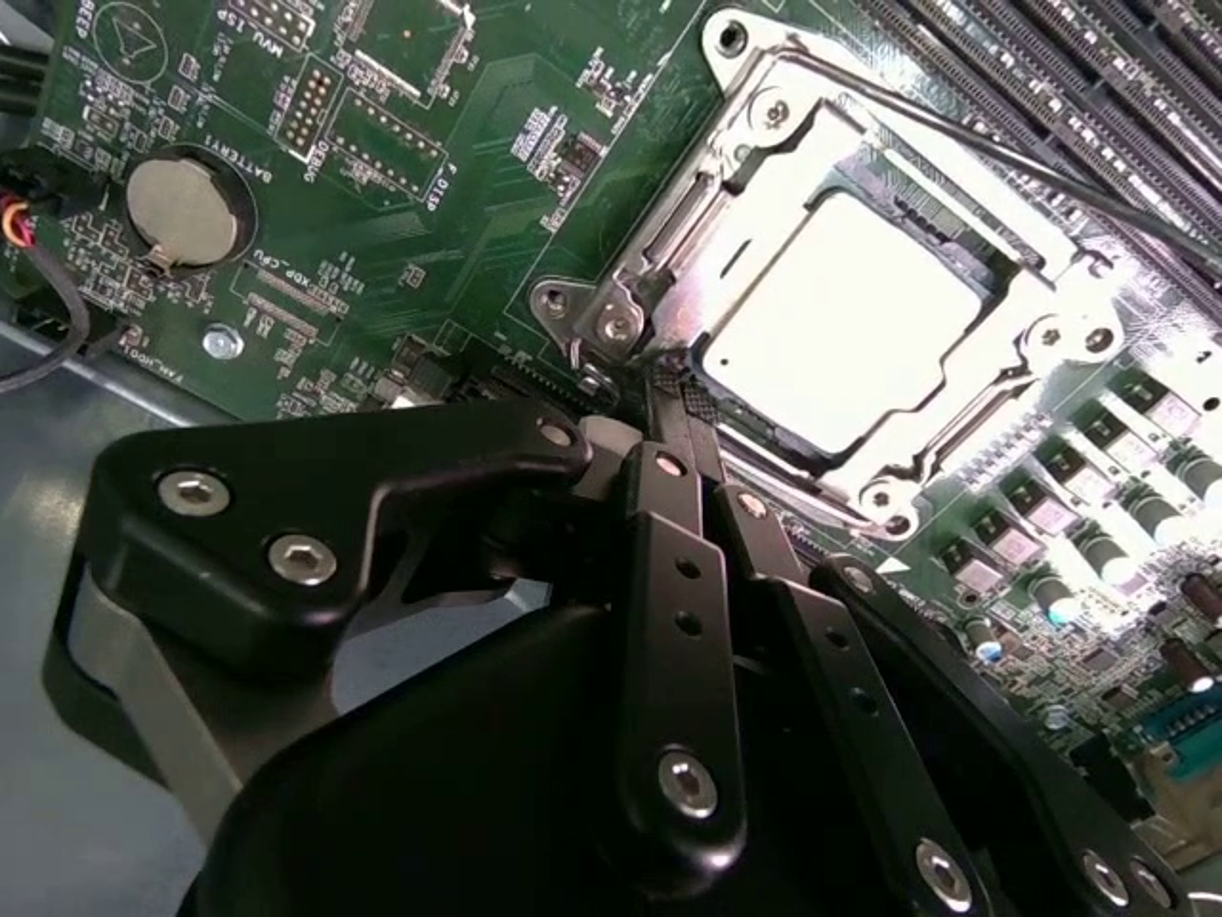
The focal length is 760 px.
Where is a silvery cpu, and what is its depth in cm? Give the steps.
Location: (831, 325)
Endpoints: (779, 423), (916, 241)
Span in the image = √((916 - 779)² + (423 - 241)²) = 228 px
True span ≈ 4.2 cm
Depth = focal length × true span / span in the image = 760 × 4.2 / 228 = 14.0 cm
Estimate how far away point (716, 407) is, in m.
0.158
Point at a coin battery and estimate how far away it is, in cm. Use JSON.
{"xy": [184, 209], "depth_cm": 13.7}
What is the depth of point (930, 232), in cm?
13.9
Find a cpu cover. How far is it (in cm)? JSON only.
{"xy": [965, 426], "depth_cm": 15.8}
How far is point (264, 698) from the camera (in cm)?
7.0
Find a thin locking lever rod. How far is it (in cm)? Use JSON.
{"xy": [1070, 182], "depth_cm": 13.2}
